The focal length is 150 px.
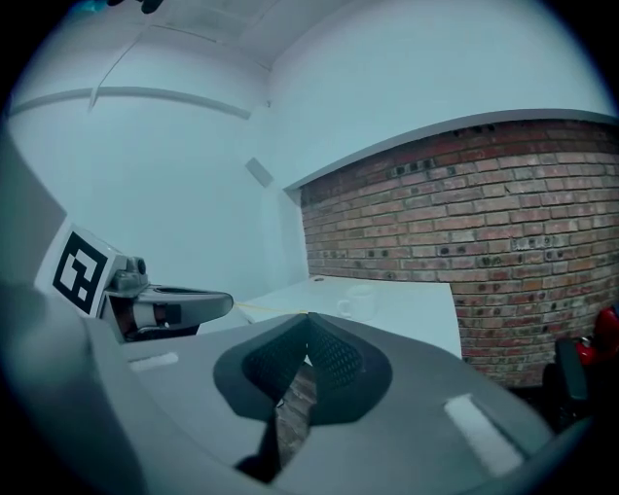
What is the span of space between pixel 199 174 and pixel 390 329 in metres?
1.220

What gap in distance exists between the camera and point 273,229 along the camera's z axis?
1034 mm

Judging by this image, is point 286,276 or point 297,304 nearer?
point 297,304

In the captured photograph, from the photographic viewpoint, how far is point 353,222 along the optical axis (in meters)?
0.833

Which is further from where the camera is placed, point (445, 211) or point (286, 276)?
point (286, 276)

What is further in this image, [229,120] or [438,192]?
[229,120]

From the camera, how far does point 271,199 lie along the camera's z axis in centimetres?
102.8

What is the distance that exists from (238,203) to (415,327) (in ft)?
3.608

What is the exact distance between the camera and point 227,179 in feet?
2.850

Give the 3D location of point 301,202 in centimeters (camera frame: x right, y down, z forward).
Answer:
(-6.5, -35.0, 111.6)

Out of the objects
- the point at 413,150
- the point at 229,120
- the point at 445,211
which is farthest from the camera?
the point at 229,120

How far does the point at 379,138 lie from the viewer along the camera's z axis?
530 mm

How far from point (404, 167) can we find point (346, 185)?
338mm

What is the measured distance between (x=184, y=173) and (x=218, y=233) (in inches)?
17.62

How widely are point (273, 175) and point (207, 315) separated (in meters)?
1.064

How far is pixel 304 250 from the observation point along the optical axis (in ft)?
3.674

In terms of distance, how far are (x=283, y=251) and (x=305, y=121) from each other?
0.899m

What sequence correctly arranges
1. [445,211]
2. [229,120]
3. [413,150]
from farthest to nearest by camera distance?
[229,120] > [413,150] > [445,211]

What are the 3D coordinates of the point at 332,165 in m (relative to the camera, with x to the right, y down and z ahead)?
(0.128, -0.457, 0.753)

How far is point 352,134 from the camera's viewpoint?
0.607 m

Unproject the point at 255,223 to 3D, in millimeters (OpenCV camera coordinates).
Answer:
(-381, -171, 993)

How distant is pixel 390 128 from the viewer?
1.590 feet

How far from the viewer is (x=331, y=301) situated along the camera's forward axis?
1.965 ft
